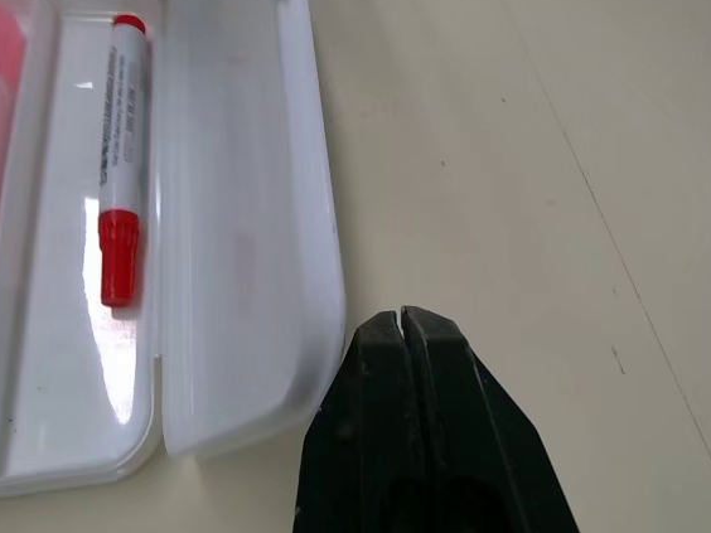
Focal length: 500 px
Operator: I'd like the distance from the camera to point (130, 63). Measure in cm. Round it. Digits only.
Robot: 20
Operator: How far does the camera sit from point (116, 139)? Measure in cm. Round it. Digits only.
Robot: 18
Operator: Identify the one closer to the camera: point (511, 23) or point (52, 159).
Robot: point (52, 159)
